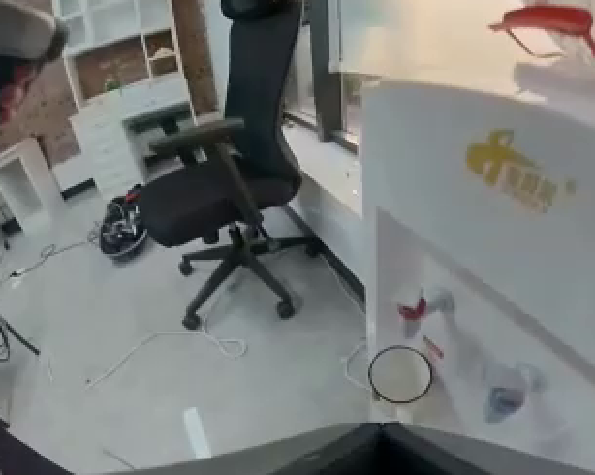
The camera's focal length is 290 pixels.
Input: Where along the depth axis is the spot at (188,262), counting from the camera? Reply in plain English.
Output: Looks like 1.494 metres.
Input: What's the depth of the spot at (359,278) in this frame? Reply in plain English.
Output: 1.097 metres from the camera.
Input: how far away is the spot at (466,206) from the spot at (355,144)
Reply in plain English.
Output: It's about 1.296 metres.
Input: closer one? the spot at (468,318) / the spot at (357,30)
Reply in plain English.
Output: Looks like the spot at (468,318).
